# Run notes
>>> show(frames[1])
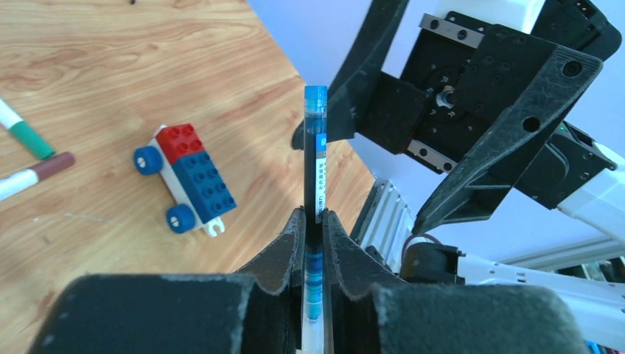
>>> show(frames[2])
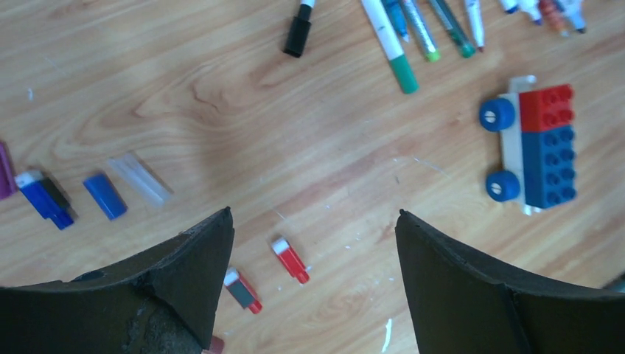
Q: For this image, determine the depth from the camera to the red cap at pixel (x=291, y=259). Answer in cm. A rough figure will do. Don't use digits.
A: Twenty-four centimetres
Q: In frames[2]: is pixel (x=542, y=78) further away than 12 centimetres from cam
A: Yep
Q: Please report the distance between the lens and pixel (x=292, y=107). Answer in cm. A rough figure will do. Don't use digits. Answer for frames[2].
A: Twenty-four centimetres
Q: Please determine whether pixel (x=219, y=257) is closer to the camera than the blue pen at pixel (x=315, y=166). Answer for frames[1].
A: Nope
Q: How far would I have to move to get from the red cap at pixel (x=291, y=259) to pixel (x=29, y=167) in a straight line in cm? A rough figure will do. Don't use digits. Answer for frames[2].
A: Eighteen centimetres
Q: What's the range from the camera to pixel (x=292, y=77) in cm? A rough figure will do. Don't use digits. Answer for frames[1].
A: Fifty-nine centimetres
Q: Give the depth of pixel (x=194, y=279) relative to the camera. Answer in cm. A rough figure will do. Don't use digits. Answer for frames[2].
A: Ten centimetres
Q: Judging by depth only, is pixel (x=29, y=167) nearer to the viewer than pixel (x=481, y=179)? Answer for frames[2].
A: Yep
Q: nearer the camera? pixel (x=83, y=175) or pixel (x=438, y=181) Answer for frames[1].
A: Pixel (x=83, y=175)
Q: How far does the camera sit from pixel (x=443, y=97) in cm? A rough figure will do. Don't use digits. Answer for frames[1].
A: Twenty-two centimetres
